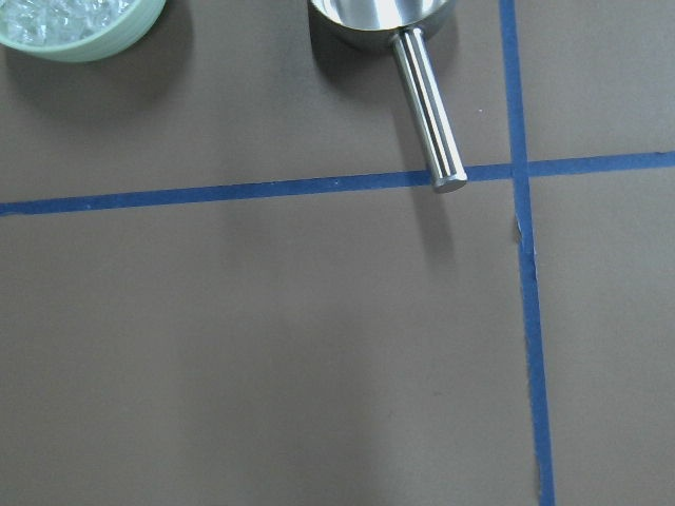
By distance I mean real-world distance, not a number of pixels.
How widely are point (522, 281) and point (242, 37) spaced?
246mm

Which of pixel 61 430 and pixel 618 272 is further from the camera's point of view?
pixel 61 430

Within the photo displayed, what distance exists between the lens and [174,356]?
321 millimetres

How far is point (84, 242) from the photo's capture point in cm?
33.0

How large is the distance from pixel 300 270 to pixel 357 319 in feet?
0.160

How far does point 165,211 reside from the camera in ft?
1.073

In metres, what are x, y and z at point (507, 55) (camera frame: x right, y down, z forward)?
(0.110, -0.128, 0.317)

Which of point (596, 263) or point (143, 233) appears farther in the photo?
point (143, 233)

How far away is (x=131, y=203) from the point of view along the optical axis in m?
0.329

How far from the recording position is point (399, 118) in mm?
319

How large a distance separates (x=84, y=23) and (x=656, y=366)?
0.413 m

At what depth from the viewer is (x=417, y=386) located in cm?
30.8

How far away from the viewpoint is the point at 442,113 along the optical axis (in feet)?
0.871

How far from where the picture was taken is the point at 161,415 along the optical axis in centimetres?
31.9

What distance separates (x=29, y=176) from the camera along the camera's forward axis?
336 millimetres

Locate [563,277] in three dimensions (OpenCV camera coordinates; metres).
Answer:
(0.141, 0.017, 0.305)

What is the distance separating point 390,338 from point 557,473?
0.130 m

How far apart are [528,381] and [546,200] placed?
0.114 meters

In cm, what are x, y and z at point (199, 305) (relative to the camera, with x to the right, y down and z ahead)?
(-9.2, 3.5, 32.1)

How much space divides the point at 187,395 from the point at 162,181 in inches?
5.63
